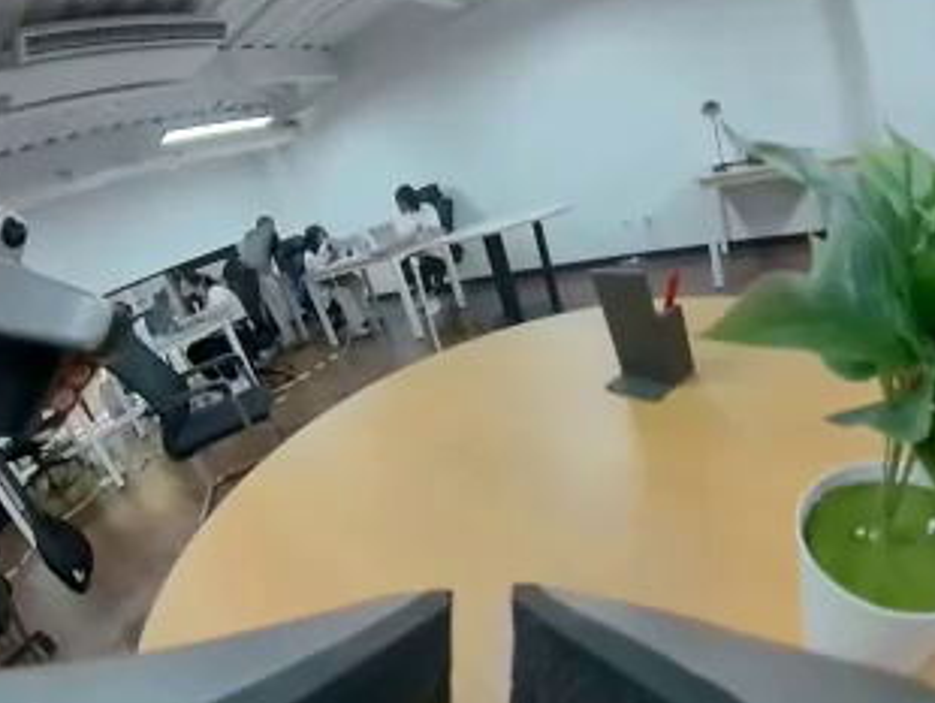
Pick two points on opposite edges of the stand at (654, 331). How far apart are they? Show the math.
True size: about 9.3 cm
Opposite edges: (610, 338), (684, 327)
Size in the image = sqrt((684 - 610)^2 + (338 - 327)^2) = 75 px
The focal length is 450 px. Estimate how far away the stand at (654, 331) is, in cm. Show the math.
Depth = focal length * true size / size in the image = 450 * 9.3 / 75 = 55.8 cm
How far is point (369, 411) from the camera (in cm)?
76.7
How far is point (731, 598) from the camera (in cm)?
26.8
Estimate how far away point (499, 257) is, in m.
3.231
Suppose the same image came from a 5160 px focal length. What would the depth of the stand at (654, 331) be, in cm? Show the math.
Depth = focal length * true size / size in the image = 5160 * 9.3 / 75 = 639.8 cm
